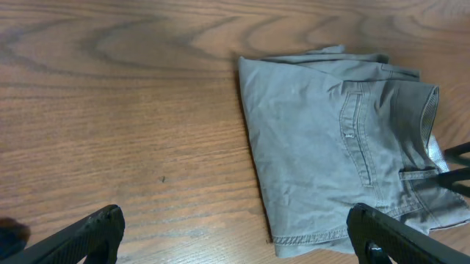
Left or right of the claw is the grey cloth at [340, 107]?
right
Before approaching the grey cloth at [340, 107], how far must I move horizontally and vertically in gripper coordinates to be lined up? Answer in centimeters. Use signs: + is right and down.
[16.7, 6.1]
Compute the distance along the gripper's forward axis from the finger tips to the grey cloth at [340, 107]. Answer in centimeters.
29.4
